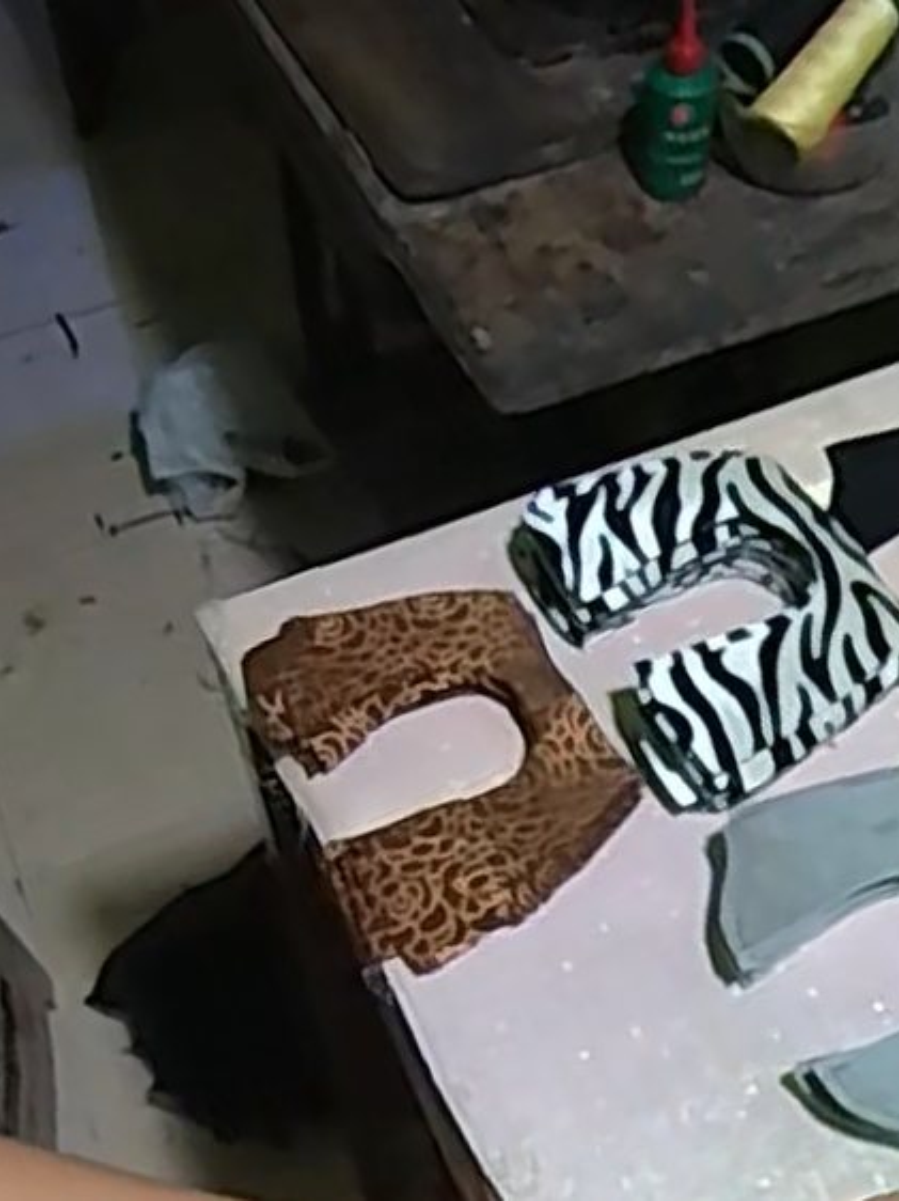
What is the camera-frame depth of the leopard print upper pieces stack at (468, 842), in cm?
68.0
